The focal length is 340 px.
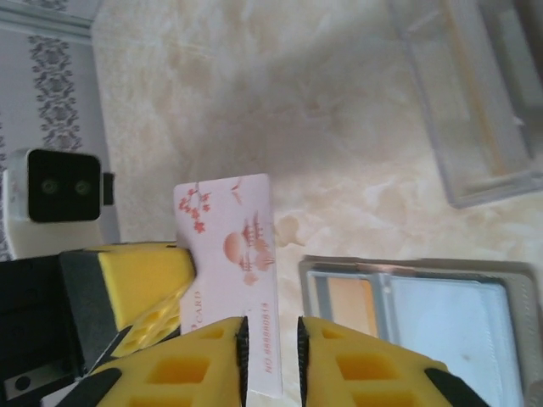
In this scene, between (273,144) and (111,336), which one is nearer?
(111,336)

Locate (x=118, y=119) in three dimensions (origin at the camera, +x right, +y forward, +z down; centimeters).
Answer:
(-28.4, 61.4, -16.3)

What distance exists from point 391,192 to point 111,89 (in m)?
0.60

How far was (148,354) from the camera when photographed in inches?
2.71

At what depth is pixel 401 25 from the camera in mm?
194

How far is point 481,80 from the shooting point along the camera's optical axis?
0.547 feet

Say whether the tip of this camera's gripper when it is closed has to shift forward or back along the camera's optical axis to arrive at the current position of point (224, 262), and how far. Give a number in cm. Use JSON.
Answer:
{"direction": "forward", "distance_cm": 4.7}

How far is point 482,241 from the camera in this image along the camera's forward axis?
0.575 ft

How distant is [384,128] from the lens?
211 mm

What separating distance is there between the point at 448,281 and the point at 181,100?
1.174 feet

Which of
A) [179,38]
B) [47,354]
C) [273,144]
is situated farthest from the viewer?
[179,38]

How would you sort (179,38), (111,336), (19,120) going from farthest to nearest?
1. (19,120)
2. (179,38)
3. (111,336)

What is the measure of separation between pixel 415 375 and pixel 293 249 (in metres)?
0.23

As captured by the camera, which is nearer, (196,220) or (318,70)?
(196,220)

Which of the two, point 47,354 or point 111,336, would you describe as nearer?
point 111,336

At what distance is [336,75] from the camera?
234 millimetres

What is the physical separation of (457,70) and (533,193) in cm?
7.3

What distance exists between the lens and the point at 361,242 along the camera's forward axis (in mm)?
235

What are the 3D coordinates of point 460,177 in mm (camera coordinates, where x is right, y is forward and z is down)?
(103, 180, -16)

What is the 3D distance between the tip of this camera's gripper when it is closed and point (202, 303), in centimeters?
6.5

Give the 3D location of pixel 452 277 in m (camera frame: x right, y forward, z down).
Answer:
(0.102, 0.186, 0.040)

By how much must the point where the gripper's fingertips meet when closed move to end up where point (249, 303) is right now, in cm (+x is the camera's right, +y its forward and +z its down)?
(-0.9, 4.1, 0.3)

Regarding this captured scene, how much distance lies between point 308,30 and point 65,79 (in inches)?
26.09

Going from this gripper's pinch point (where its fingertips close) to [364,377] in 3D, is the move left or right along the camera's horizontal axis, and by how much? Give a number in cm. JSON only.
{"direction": "right", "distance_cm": 1.9}

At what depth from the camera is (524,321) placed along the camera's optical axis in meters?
0.16

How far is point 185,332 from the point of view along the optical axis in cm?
15.7

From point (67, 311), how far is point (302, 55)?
229 millimetres
